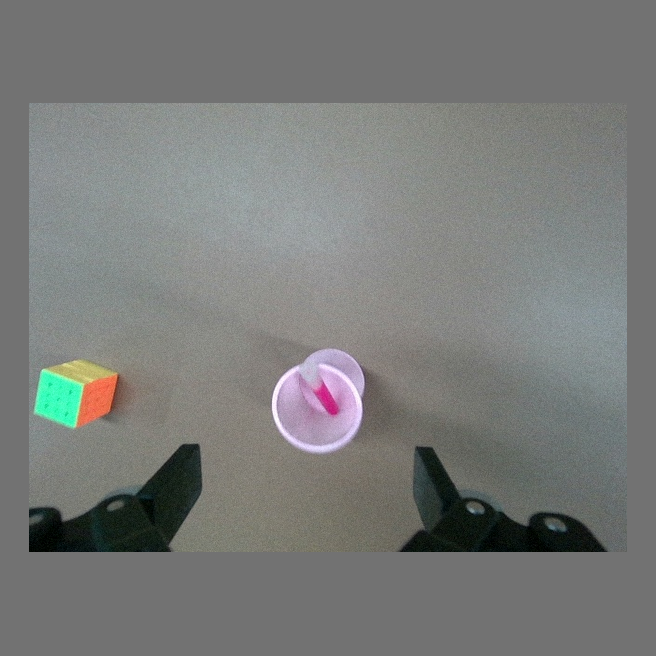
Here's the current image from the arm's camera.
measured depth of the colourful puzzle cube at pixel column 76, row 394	44 centimeters.
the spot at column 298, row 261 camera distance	43 centimeters.
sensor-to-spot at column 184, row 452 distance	14 centimeters.
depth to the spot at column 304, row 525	47 centimeters.
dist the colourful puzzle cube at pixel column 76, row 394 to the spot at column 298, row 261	32 centimeters.
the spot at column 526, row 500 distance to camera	43 centimeters.
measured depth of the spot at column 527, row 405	41 centimeters.
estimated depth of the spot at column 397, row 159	40 centimeters.
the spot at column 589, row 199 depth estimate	38 centimeters.
